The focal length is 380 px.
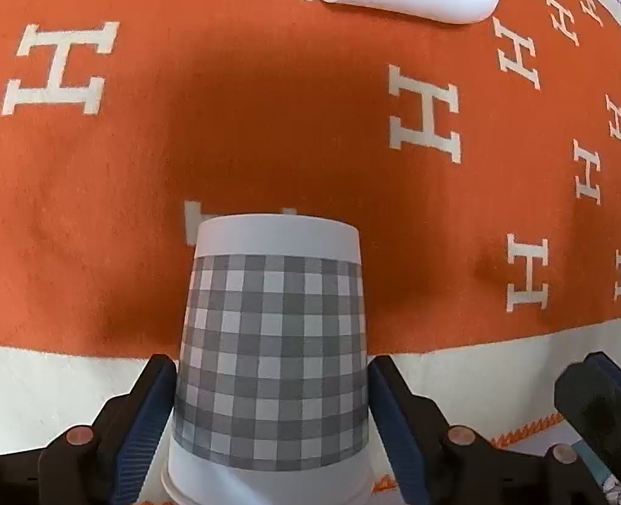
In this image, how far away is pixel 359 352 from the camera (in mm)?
111

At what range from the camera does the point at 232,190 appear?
15.1cm

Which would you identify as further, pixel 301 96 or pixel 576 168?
pixel 576 168

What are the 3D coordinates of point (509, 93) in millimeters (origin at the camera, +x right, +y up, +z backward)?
(135, 105, -210)

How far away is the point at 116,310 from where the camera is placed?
0.444ft

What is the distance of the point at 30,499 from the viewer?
0.055 m

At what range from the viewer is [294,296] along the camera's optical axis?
0.100 metres

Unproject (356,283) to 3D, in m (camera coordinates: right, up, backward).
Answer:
(0.014, -0.009, -0.116)

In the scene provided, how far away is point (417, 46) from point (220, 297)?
0.573ft

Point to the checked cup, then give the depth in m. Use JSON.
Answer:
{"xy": [270, 365], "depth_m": 0.095}

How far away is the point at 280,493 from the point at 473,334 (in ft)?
0.496

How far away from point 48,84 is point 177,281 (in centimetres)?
10.5

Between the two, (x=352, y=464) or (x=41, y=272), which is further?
(x=41, y=272)

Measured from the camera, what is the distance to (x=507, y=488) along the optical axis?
2.60 inches

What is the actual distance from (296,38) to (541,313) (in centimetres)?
22.7

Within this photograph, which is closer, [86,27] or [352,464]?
[352,464]

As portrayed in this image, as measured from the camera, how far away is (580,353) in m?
0.249

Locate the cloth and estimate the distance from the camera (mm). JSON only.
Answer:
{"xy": [37, 167], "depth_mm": 122}

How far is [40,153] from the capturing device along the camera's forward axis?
122 millimetres
